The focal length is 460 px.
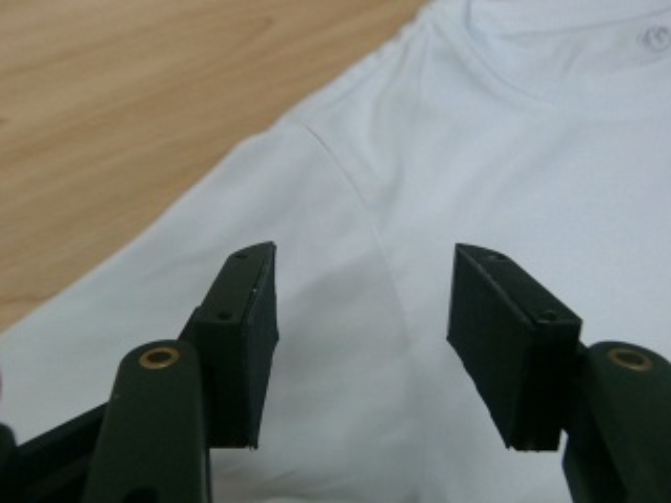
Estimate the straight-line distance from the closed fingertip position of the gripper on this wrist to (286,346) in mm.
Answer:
29

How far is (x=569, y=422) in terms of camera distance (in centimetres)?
7.1

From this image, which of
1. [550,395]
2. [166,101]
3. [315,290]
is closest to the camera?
[550,395]

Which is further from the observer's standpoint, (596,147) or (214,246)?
(596,147)

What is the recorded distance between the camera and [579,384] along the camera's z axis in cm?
6.8

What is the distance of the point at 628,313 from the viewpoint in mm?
136

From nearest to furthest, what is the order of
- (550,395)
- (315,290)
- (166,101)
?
(550,395)
(315,290)
(166,101)

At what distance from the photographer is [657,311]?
0.451ft

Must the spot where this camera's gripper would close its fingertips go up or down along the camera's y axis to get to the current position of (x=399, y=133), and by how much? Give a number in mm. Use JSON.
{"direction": "up", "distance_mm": 48}

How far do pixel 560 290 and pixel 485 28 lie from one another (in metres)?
0.110

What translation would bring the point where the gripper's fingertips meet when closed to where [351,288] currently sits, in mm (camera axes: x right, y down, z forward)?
(-3, 3, 18)

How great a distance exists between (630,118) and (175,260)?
167 mm

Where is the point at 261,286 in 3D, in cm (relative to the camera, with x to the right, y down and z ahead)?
(-1.4, 0.6, 8.4)

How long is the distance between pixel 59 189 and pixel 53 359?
0.171 ft

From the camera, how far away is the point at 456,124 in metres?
0.159

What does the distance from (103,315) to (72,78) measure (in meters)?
0.087

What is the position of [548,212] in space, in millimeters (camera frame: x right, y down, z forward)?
(68, -13, 148)

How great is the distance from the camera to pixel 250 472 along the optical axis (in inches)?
4.31

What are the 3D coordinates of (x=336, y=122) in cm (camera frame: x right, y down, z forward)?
(0.0, -4.4, 15.5)

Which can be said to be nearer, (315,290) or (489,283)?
(489,283)

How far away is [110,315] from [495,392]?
99 millimetres

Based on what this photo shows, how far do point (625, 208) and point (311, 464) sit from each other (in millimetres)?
128

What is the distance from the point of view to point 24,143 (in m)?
0.141

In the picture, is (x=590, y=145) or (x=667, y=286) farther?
(x=590, y=145)

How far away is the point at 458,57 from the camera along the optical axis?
0.173 meters

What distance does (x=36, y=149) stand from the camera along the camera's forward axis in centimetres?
14.1

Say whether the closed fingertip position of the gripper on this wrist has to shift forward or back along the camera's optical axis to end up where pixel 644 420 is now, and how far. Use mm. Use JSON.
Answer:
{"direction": "back", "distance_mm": 58}
